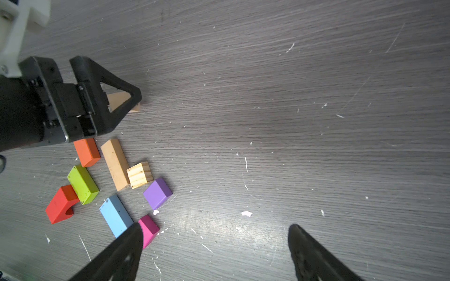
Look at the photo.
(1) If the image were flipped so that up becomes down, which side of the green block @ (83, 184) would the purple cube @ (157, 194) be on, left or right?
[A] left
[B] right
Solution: B
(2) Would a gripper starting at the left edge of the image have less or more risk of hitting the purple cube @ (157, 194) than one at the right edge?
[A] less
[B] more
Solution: B
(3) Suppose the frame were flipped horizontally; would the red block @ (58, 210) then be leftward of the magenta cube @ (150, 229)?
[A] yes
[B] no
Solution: B
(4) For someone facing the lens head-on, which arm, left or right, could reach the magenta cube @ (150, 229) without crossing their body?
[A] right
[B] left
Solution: A
